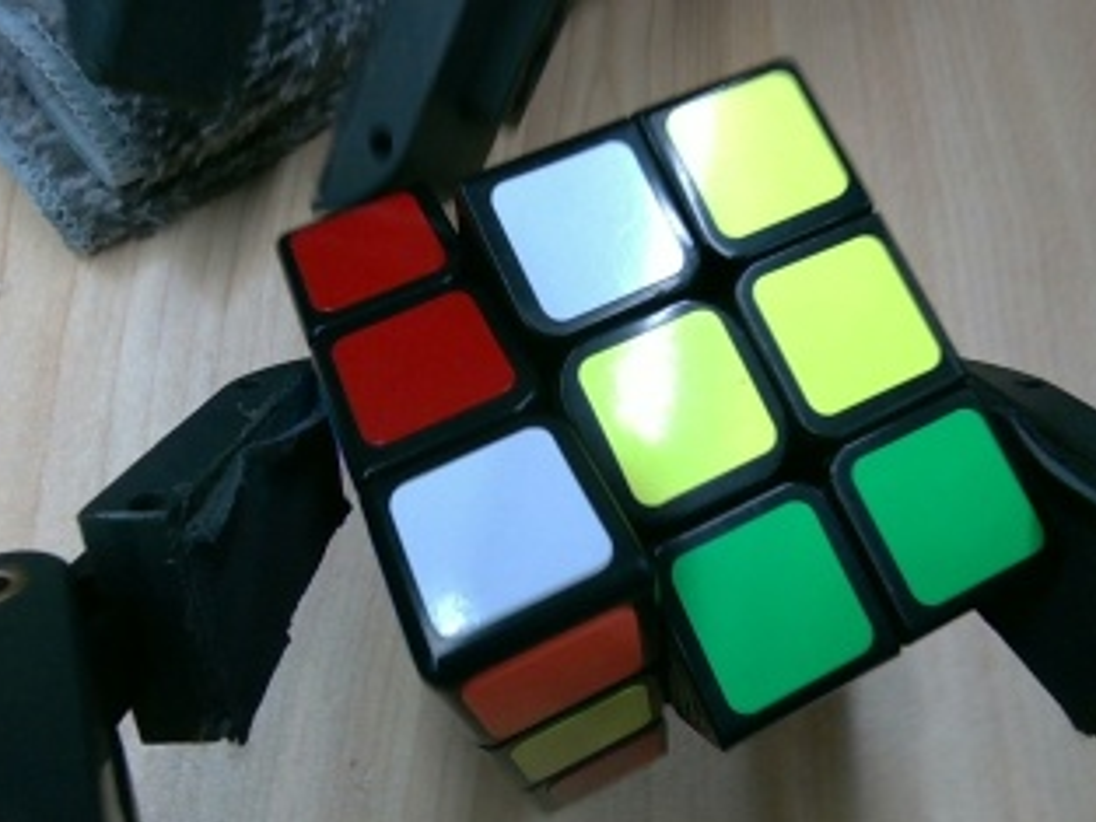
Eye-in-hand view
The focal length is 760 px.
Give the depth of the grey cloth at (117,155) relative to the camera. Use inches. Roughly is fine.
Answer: The grey cloth at (117,155) sits about 5 in away.
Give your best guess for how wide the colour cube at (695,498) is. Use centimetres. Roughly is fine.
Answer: Looks like 5 cm.
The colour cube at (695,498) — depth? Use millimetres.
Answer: Roughly 60 mm.
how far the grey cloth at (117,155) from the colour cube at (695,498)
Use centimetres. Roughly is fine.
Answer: I'd say 12 cm.
